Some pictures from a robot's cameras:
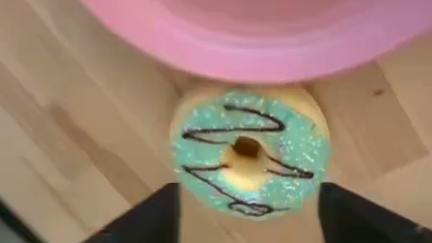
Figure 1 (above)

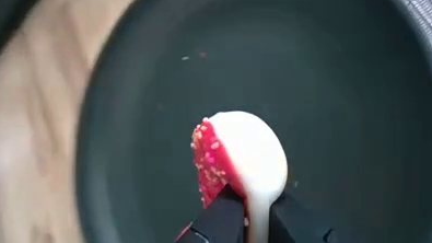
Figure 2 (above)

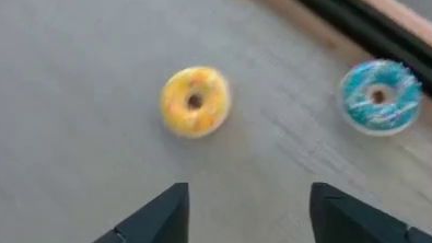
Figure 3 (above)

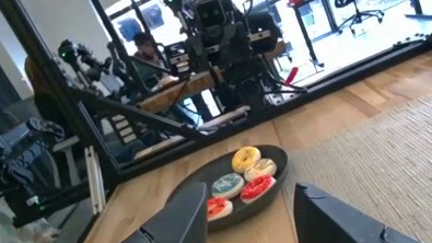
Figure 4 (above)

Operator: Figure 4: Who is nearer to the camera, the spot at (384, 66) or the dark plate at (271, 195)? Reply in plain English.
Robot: Of the two, the spot at (384, 66) and the dark plate at (271, 195), the one nearest the camera is the dark plate at (271, 195).
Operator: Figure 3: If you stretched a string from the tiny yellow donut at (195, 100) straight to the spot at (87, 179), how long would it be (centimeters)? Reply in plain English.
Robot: The distance of the tiny yellow donut at (195, 100) from the spot at (87, 179) is about 10.3 centimetres.
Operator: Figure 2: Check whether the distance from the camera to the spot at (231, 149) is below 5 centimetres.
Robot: no
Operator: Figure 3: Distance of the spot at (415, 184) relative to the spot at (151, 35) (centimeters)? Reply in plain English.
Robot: Taking depth into account, the spot at (151, 35) and the spot at (415, 184) are 22.0 centimetres apart.
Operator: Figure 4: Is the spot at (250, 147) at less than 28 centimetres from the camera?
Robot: no
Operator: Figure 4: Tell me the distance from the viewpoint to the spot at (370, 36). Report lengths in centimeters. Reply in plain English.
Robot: The scene depth at the spot at (370, 36) is 341.2 centimetres.
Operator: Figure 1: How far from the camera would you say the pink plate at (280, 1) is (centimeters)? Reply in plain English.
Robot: Seen from the camera, the pink plate at (280, 1) lies at a depth of 16.4 centimetres.
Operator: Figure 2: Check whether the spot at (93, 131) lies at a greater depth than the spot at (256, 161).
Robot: yes
